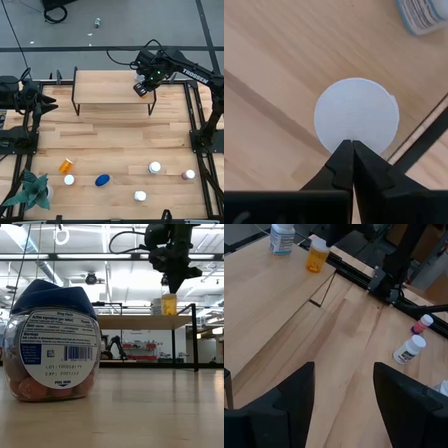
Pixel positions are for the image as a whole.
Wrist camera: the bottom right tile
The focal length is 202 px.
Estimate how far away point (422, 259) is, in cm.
238.6
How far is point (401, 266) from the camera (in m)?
0.678
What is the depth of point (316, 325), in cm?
59.9
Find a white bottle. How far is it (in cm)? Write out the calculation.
Location: (281, 238)
Edges: (269, 239), (293, 239)
Apparent size = 293 - 269 = 24 px
True size ~ 5.5 cm
Distance = focal length * true size / apparent size = 202 * 5.5 / 24 = 46.3 cm
